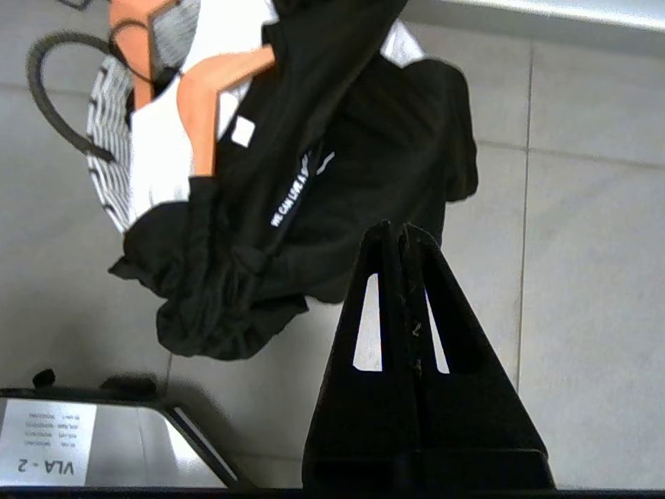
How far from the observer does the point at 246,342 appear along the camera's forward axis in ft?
1.804

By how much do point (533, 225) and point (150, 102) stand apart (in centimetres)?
66.0

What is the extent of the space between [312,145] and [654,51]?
81.5 centimetres

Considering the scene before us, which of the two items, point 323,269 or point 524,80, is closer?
point 323,269

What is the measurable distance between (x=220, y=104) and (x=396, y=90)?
0.186 m

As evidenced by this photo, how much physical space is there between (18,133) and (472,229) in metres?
0.841

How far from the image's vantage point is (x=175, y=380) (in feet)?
2.516

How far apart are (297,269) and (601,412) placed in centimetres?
66.4

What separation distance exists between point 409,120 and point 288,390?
514mm

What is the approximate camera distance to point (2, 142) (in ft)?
2.755

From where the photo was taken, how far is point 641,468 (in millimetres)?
755

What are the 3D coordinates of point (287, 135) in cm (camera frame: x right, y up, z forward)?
(-4.4, 11.6, 45.9)

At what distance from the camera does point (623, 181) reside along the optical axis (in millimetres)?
822

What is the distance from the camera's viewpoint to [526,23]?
830 millimetres

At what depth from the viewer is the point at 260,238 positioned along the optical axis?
43.6 centimetres

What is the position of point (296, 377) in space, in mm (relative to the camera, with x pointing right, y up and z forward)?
(-59, -215, 761)

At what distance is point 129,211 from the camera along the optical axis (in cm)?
47.8

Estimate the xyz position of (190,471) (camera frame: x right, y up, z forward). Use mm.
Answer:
(-159, -249, 513)

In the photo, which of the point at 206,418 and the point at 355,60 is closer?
the point at 355,60

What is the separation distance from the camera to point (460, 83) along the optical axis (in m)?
0.428

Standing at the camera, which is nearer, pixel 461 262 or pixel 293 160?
pixel 293 160
